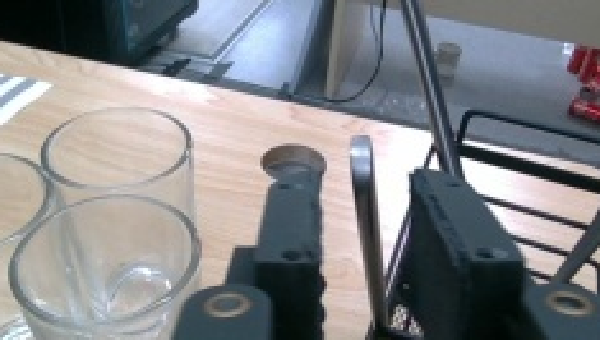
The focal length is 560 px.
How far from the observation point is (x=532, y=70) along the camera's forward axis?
208.1 cm

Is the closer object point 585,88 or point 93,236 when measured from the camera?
point 93,236

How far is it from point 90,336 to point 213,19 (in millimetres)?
2169

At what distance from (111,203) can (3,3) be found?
145.5cm

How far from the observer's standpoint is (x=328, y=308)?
0.317 m

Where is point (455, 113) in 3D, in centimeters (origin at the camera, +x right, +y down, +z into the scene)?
(50.4, -18.0, 177.7)

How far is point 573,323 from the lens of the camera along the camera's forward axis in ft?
0.210

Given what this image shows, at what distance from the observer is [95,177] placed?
25.7cm

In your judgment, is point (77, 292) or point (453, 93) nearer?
point (77, 292)

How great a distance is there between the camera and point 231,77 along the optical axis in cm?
186.7

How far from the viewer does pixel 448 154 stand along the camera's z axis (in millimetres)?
212

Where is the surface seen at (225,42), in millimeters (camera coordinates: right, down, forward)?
(-269, -469, 2068)

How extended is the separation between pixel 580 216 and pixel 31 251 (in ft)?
1.183

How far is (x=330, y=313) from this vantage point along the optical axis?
1.033 feet

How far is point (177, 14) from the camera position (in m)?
2.000

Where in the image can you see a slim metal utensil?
(366, 228)

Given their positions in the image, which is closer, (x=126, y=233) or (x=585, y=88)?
(x=126, y=233)
